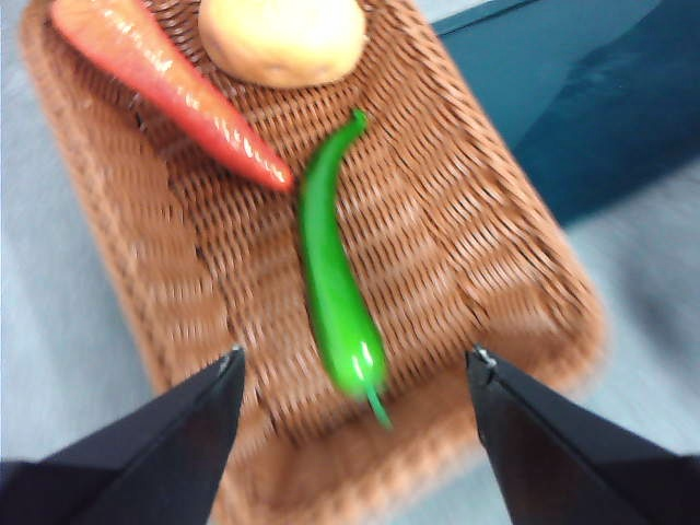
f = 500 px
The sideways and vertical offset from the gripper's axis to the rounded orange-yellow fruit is 0.040 metres left and 0.090 metres up.
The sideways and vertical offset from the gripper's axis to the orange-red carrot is 0.097 metres left and 0.069 metres up.
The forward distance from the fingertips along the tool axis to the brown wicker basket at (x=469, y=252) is 0.144 metres.
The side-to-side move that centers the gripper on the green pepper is 0.012 metres left.
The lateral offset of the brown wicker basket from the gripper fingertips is 0.062 metres right.
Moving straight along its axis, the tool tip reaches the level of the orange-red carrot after 0.152 metres.
